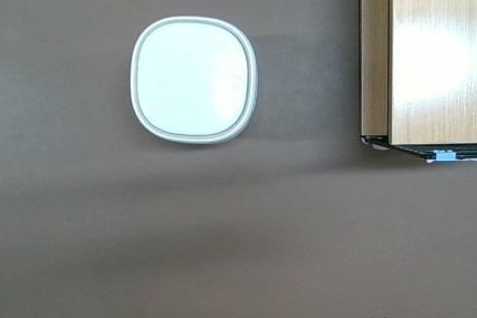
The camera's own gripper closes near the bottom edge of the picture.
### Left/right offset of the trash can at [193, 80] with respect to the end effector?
Left 7.4 centimeters

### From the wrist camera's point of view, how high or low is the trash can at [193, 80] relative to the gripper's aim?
Up 10.8 centimeters

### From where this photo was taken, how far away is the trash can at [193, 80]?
About 44.2 centimeters

